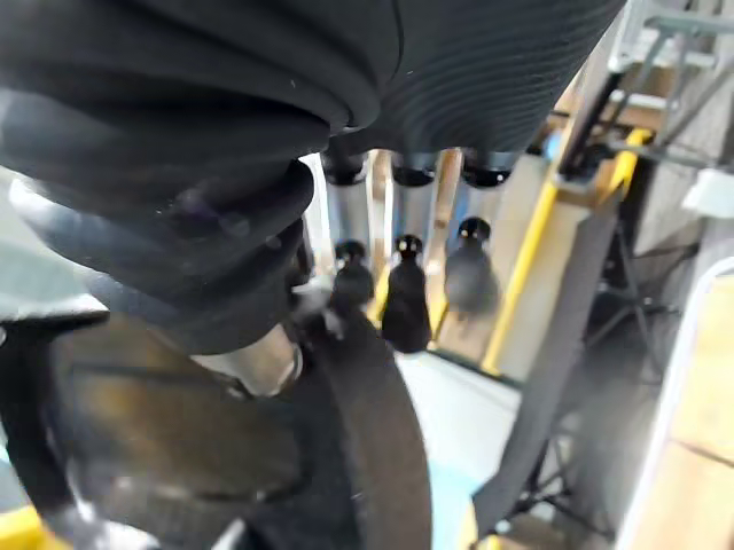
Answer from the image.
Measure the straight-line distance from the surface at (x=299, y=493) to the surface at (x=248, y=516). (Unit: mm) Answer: Roughly 41mm
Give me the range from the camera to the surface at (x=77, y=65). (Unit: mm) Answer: Roughly 42mm
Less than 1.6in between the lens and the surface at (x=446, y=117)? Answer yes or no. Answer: No
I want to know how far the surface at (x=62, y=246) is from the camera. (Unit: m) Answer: Roughly 0.063m
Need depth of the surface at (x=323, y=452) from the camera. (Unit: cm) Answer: Roughly 15.4cm
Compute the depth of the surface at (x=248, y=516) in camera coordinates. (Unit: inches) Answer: Roughly 7.3in
